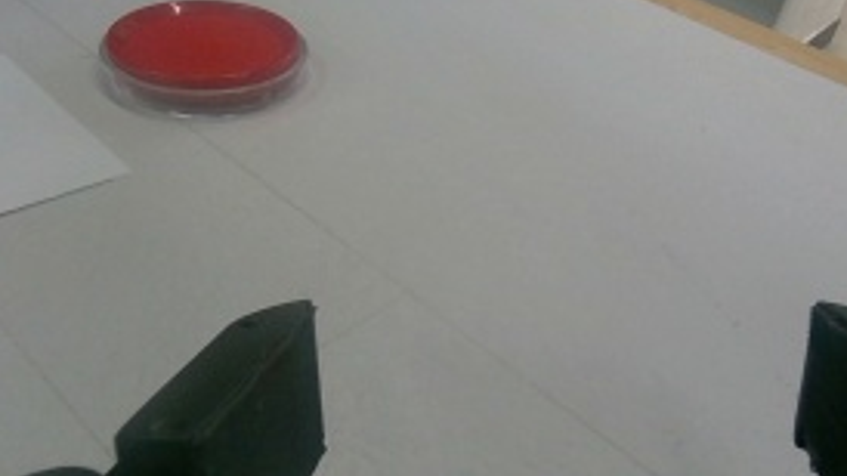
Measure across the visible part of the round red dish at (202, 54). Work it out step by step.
True size: about 7.4 cm
Opposite edges: (103, 57), (301, 57)
Size in the image = 301 - 103 = 198 px
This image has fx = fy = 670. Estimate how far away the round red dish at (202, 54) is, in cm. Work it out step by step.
Distance = focal length * true size / size in the image = 670 * 7.4 / 198 = 25.0 cm
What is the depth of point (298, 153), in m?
0.254
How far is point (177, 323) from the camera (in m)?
0.189
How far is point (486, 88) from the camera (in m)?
0.312
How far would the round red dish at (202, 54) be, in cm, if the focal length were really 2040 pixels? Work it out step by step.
Distance = focal length * true size / size in the image = 2040 * 7.4 / 198 = 76.2 cm
